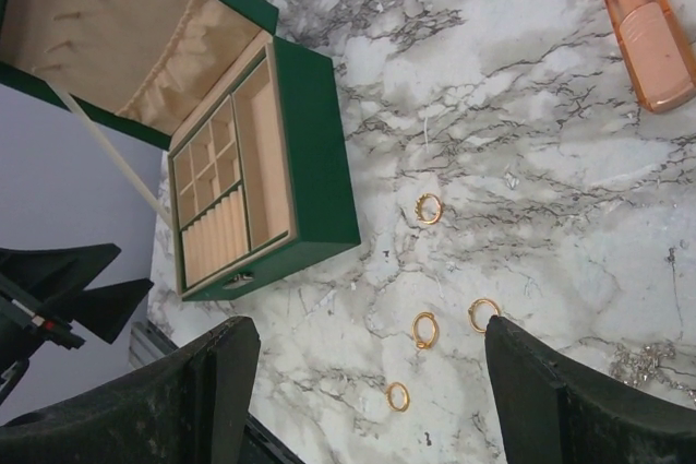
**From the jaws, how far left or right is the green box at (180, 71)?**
Left by 19 centimeters.

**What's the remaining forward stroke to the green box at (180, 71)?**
34 centimeters.

